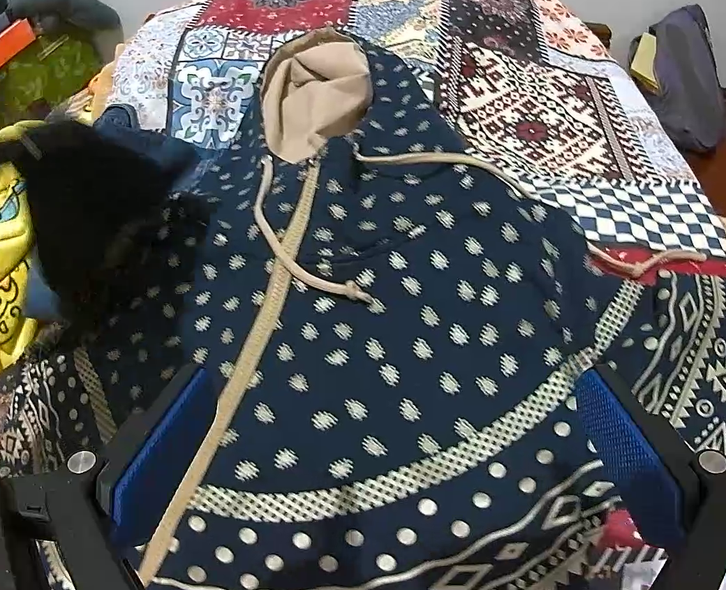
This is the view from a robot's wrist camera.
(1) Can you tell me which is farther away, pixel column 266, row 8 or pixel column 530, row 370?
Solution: Pixel column 266, row 8
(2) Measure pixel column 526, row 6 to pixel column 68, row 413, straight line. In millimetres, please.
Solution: 728 mm
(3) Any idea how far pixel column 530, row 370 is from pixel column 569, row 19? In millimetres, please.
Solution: 588 mm
